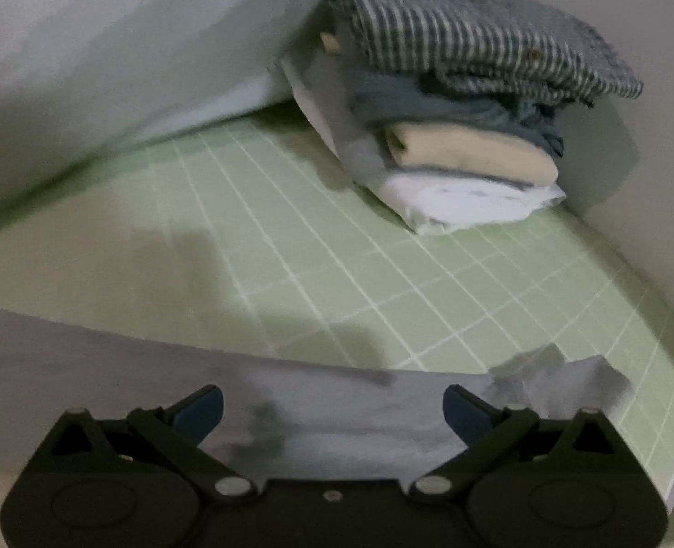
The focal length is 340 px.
Find a green grid mat. Give the pixel, then the depth in centimeters.
Answer:
(375, 279), 24.6 cm
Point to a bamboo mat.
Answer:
no bamboo mat visible
Which lies at the greater depth: the point at (256, 20) or the point at (314, 446)?
Answer:
point at (256, 20)
